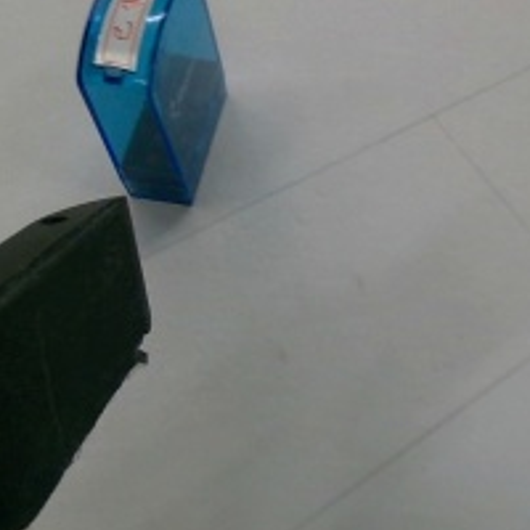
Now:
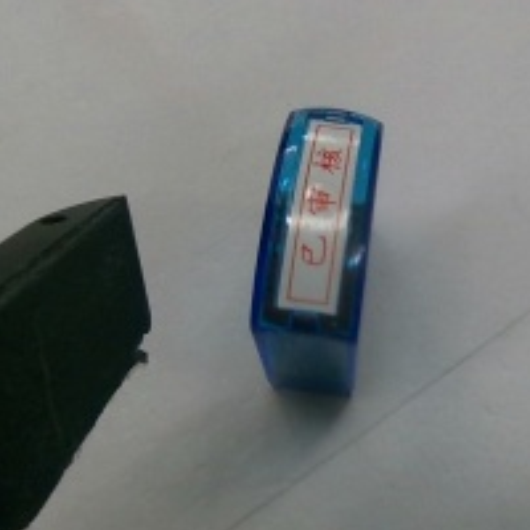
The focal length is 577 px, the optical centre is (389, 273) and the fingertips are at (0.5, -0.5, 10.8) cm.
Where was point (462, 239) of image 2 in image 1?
[299, 106]
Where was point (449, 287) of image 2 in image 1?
[284, 138]
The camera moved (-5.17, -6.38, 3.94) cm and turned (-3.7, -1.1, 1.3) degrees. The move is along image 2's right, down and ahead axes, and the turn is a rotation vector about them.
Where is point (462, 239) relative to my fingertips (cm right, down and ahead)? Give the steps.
In image 1: (299, 106)
Lens distortion: small
With the camera's turn undone = (299, 106) rotated by (3.7, 1.1, -1.3) degrees = (304, 67)
Disparity in y = 67 - 239 = -172 px
Pixels from centre = 67 - 273 = -206 px
Depth = (focal length × move down - pixels from centre × move ahead) / disparity = (577 × (-6.38) - (-206) × 3.94) / (-172) = (-3681.26 - (-811.64)) / (-172) = -2869.62 / (-172) = 16.7 cm
Right of the camera = (x - centre x) × depth / focal length = (462 - 389) × 16.7 / 577 = 2.1 cm
Down from the camera = (y - centre y) × depth / focal length = (239 - 273) × 16.7 / 577 = -1.0 cm
From the fingertips = (right, down, depth) - fingertips = (2.1, -1.0, 16.7) - (0.5, -0.5, 10.8) = (1.6, -0.5, 5.9) cm
Between the fingers? no
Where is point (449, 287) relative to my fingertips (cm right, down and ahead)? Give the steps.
In image 1: (284, 138)
Lens distortion: small
With the camera's turn undone = (284, 138) rotated by (3.7, 1.1, -1.3) degrees = (290, 101)
Disparity in y = 101 - 287 = -186 px
Pixels from centre = 101 - 273 = -172 px
Depth = (focal length × move down - pixels from centre × move ahead) / disparity = (577 × (-6.38) - (-172) × 3.94) / (-186) = (-3681.26 - (-677.68)) / (-186) = -3003.58 / (-186) = 16.1 cm
Right of the camera = (x - centre x) × depth / focal length = (449 - 389) × 16.1 / 577 = 1.7 cm
Down from the camera = (y - centre y) × depth / focal length = (287 - 273) × 16.1 / 577 = 0.4 cm
From the fingertips = (right, down, depth) - fingertips = (1.7, 0.4, 16.1) - (0.5, -0.5, 10.8) = (1.2, 0.9, 5.3) cm
Between the fingers? no
